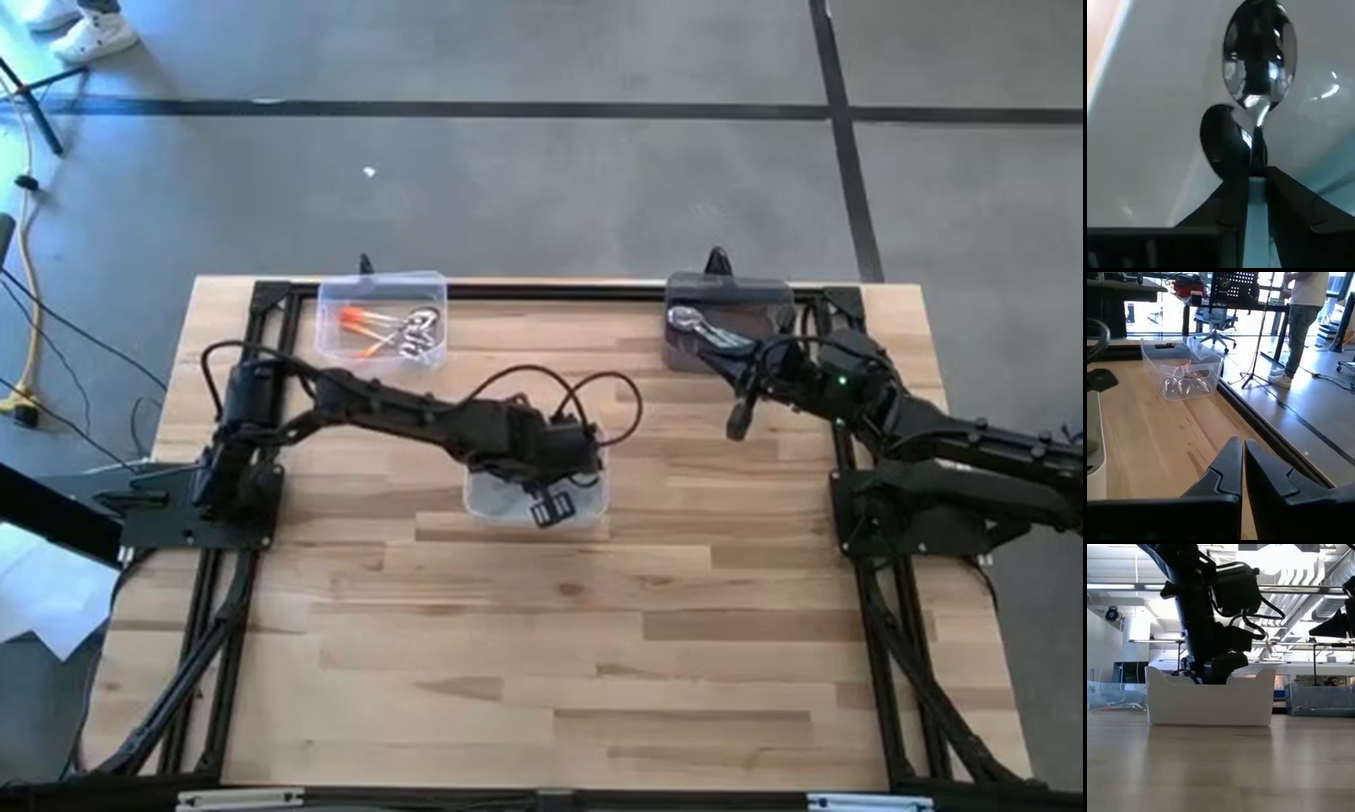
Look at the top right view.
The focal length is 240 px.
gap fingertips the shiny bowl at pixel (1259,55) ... 5 cm
